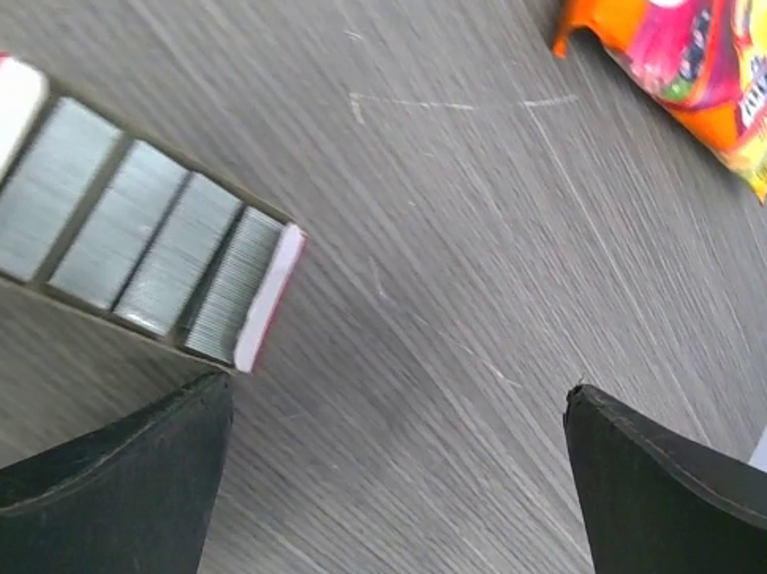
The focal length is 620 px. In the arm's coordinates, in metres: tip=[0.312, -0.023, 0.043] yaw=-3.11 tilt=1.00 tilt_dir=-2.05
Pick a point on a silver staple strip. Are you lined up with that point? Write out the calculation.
Silver staple strip: at (41, 193)
Spot straight below the gripper: (332, 378)
Error right in the picture ~ -0.072 m
Error up in the picture ~ 0.043 m
Picture right, in the arm's axes = (cos(yaw), sin(yaw)) = (cos(-3.11), sin(-3.11)) = (-1.000, -0.032)
Picture up, in the arm's axes = (-sin(yaw), cos(yaw)) = (0.032, -1.000)
Move = error right * picture right + error up * picture up = -0.072 * (-1.000, -0.032) + 0.043 * (0.032, -1.000) = (0.073, -0.041) m
Target = tip + move = (0.312, -0.023) + (0.073, -0.041) = (0.385, -0.064) m
Length of the move = sqrt(0.073**2 + (-0.041)**2) = 0.084 m
Lined up (within 0.02 m)? 0.084 >= 0.02, so no
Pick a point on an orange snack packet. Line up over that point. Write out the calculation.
Orange snack packet: at (706, 19)
Spot straight below the gripper: (332, 378)
Error right in the picture ~ 0.133 m
Error up in the picture ~ 0.123 m
Picture right, in the arm's axes = (cos(yaw), sin(yaw)) = (cos(-3.11), sin(-3.11)) = (-1.000, -0.032)
Picture up, in the arm's axes = (-sin(yaw), cos(yaw)) = (0.032, -1.000)
Move = error right * picture right + error up * picture up = 0.133 * (-1.000, -0.032) + 0.123 * (0.032, -1.000) = (-0.129, -0.127) m
Target = tip + move = (0.312, -0.023) + (-0.129, -0.127) = (0.183, -0.150) m
Length of the move = sqrt((-0.129)**2 + (-0.127)**2) = 0.181 m
Lined up already (within 0.02 m)? 0.181 >= 0.02, so no
